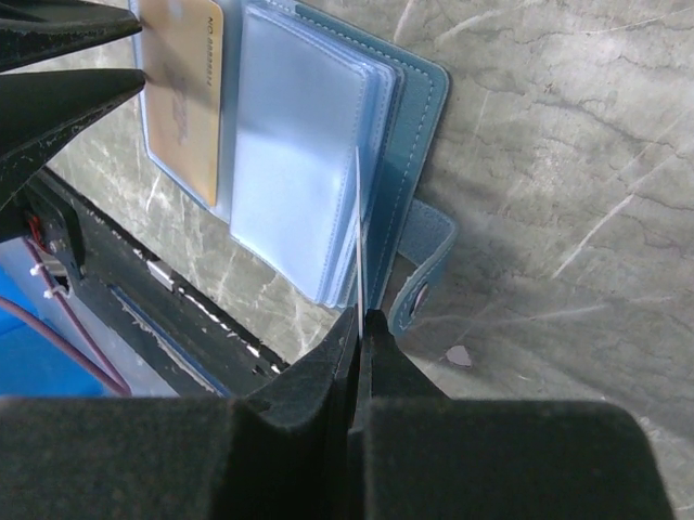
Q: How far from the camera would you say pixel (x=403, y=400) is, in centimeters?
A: ~3.3 cm
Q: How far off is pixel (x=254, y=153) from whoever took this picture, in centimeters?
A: ~17.7 cm
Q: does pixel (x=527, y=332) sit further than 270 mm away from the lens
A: no
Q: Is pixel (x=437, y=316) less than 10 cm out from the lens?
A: no
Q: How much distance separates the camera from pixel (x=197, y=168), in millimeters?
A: ~208 mm
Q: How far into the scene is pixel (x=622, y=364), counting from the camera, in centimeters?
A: ~12.2 cm
